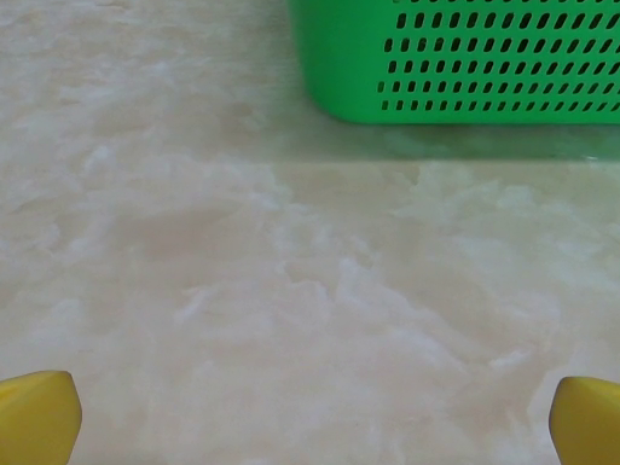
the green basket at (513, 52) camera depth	20.5 centimeters
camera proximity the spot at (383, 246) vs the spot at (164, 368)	The spot at (164, 368)
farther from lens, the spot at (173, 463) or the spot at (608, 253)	The spot at (608, 253)
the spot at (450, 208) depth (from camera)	21.7 centimeters
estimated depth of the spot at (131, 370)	16.6 centimeters
